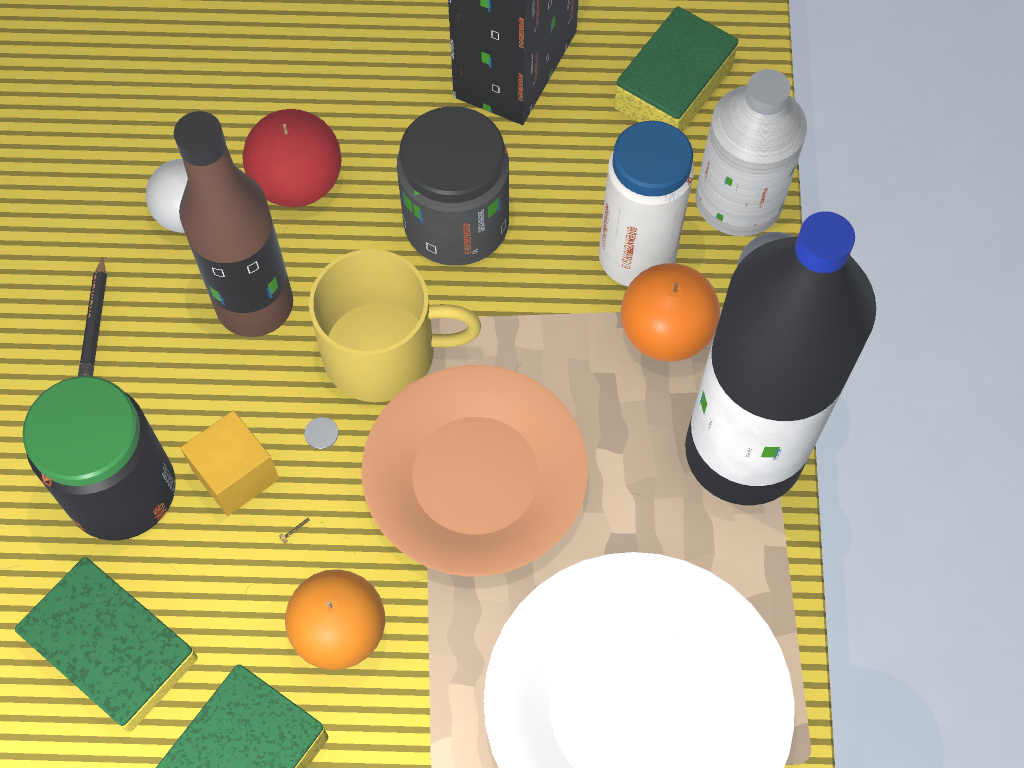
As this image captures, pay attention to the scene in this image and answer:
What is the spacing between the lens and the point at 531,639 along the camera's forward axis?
1024 millimetres

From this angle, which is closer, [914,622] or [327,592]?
[327,592]

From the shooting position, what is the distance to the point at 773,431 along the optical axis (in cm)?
95.4

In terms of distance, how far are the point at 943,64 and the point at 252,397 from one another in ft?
4.26

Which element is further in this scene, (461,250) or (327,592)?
(461,250)

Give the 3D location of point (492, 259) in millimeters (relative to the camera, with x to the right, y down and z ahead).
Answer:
(-15, -97, 1164)

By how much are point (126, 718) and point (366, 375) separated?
0.28 meters

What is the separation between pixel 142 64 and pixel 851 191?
3.424 ft

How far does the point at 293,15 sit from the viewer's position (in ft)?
4.14

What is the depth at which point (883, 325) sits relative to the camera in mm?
1882

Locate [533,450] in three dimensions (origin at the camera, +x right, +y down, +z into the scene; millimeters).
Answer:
(16, 49, 1093)

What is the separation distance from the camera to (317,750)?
99.9cm

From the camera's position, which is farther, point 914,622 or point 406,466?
point 914,622

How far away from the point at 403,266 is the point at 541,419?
150mm

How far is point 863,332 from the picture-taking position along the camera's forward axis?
87.1 cm

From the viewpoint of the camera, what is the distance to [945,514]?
1.78 metres

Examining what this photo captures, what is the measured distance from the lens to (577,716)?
101.3 cm
